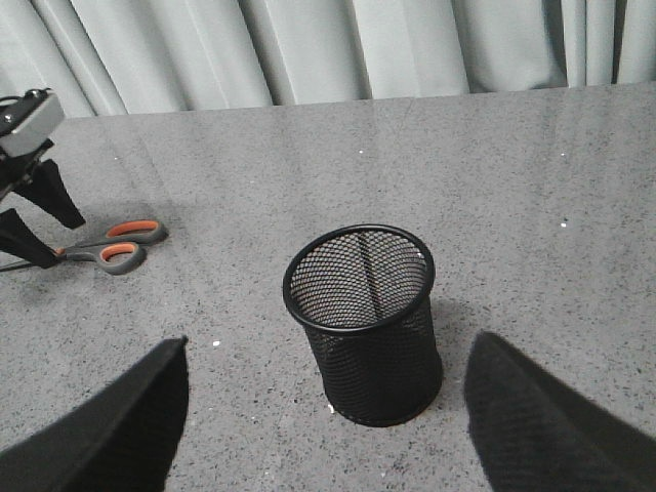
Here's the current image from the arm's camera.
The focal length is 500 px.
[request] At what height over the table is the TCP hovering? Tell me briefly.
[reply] The tips are 195 mm up.
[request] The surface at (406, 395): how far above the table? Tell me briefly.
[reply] Its height is 23 mm.
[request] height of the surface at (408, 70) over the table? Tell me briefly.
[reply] Its height is 37 mm.
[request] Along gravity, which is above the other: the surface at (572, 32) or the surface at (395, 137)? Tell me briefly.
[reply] It's the surface at (572, 32).
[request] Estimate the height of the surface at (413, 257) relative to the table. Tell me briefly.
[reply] It's 86 mm up.
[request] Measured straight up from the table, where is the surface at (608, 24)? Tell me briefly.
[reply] Its height is 59 mm.
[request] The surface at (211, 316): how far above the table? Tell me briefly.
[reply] It's 0 mm up.
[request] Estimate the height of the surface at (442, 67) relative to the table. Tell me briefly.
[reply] It's 35 mm up.
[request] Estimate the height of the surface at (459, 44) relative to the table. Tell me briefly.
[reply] It's 55 mm up.
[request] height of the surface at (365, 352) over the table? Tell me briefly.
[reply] Its height is 71 mm.
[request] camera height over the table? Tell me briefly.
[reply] The camera is at 290 mm.
